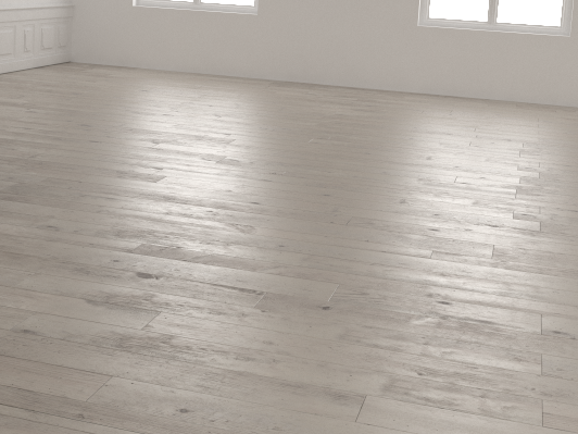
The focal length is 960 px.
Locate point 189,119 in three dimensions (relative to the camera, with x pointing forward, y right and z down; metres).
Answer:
(8.90, -0.93, -0.91)

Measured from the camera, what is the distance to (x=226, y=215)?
5656 millimetres

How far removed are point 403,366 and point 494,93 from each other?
8.43 metres

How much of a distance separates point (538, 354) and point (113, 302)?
5.76 ft

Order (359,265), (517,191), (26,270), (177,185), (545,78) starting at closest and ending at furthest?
(26,270) → (359,265) → (177,185) → (517,191) → (545,78)

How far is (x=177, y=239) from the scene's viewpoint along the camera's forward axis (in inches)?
202

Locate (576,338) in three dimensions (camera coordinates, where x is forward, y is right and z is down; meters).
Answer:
(4.15, 1.19, 0.49)

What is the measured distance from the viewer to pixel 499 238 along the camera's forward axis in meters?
5.57

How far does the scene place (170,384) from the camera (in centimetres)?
344

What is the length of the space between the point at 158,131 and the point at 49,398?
5.12m

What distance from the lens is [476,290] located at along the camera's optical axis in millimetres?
4656

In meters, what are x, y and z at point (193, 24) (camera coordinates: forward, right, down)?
(12.38, -1.25, -2.52)

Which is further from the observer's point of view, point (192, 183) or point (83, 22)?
point (83, 22)

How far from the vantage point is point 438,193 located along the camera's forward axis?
21.6 feet

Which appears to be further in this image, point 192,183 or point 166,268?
point 192,183

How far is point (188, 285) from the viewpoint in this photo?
4443 mm

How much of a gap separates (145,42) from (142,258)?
8311 mm

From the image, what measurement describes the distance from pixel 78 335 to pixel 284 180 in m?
3.07

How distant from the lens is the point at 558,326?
4269 millimetres

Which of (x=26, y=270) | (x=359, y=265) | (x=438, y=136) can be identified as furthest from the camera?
(x=438, y=136)

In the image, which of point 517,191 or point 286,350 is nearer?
point 286,350

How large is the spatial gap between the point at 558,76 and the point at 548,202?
5.35 meters

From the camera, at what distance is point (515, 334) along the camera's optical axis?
4.15 meters
